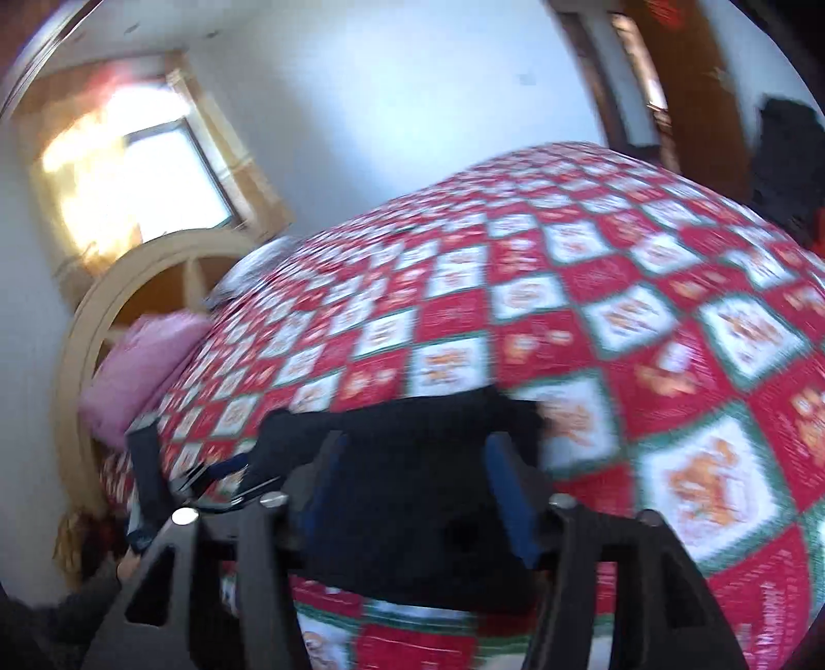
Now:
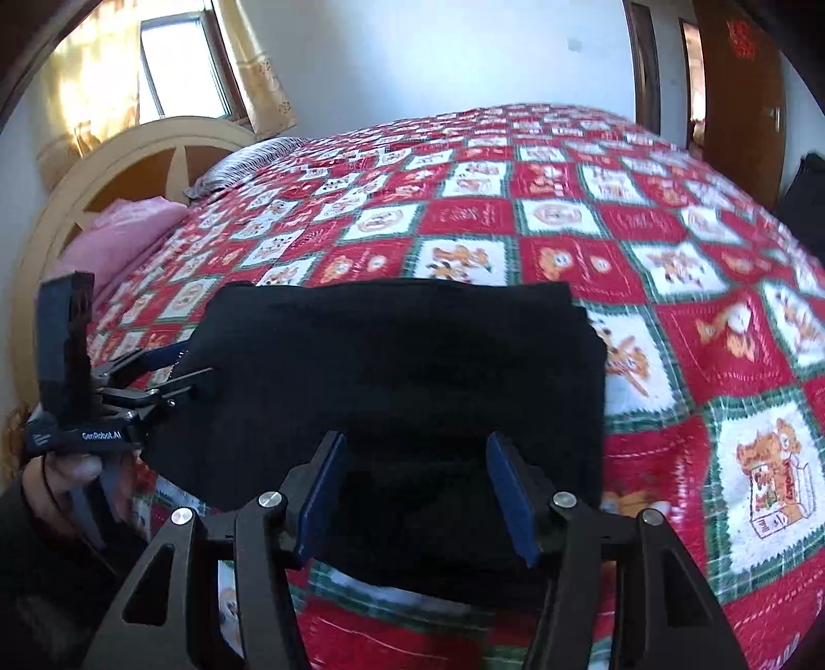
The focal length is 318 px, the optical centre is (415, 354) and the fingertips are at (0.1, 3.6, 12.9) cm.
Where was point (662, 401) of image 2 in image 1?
[603, 449]
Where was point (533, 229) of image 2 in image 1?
[504, 317]
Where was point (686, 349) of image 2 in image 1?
[626, 398]
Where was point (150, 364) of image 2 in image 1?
[216, 475]
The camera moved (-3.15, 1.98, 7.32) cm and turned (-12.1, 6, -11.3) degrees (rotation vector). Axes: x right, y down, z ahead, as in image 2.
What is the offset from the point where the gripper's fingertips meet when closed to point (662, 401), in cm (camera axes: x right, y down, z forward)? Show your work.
In image 1: (603, 449)
Lens distortion: too large to triangulate
Depth ≈ 12.0 cm
Right of the camera ≈ 12.2 cm
Down from the camera ≈ 2.3 cm
Offset = (right, down, depth) − fingertips = (12.2, 2.3, 12.0) − (0.1, 3.6, 12.9) = (12.1, -1.3, -0.9) cm
If I closed now, would that point be between the fingertips? no
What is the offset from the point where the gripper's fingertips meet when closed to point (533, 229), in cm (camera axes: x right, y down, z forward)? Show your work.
In image 1: (504, 317)
Lens distortion: too large to triangulate
Depth ≈ 26.3 cm
Right of the camera ≈ 10.9 cm
Down from the camera ≈ -11.6 cm
Offset = (right, down, depth) − fingertips = (10.9, -11.6, 26.3) − (0.1, 3.6, 12.9) = (10.8, -15.2, 13.4) cm
If I closed now, would that point be between the fingertips? no
